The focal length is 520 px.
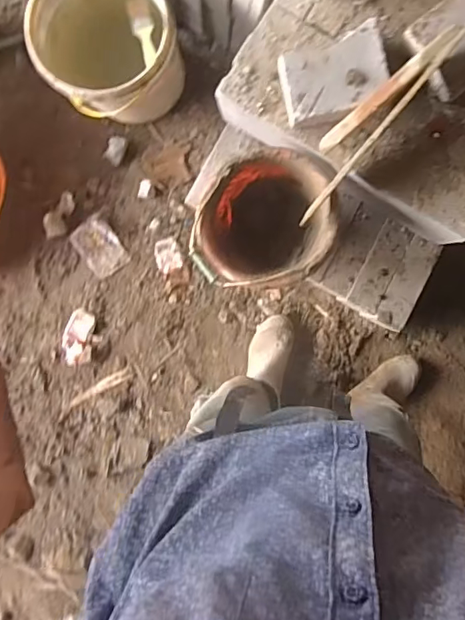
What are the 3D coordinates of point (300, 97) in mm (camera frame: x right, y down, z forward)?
(131, -410, 931)

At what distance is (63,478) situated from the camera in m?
1.528

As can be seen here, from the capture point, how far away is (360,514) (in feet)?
1.227

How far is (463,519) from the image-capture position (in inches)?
16.98

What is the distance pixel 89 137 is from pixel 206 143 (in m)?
0.324

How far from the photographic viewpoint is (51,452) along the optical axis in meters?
1.520

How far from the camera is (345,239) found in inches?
48.18

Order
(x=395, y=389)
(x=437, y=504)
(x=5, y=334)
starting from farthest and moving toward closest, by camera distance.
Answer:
(x=5, y=334) → (x=395, y=389) → (x=437, y=504)

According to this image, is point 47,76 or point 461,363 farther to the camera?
point 461,363

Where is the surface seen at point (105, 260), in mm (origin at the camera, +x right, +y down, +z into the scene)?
(-351, -149, 1474)

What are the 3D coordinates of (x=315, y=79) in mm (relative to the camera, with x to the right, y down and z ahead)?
(161, -445, 927)

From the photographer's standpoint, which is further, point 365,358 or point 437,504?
point 365,358

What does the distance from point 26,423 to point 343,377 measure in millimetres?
867

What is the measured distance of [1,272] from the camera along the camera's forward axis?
1.480 m

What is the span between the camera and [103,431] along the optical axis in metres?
1.498

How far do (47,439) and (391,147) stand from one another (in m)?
1.176

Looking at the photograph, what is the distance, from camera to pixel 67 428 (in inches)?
59.58

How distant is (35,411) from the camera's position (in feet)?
5.007

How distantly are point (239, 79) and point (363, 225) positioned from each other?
0.458m

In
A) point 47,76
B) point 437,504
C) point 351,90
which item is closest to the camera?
point 437,504

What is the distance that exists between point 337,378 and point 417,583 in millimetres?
1095

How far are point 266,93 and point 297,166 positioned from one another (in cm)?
16.6

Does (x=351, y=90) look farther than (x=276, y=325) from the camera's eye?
No
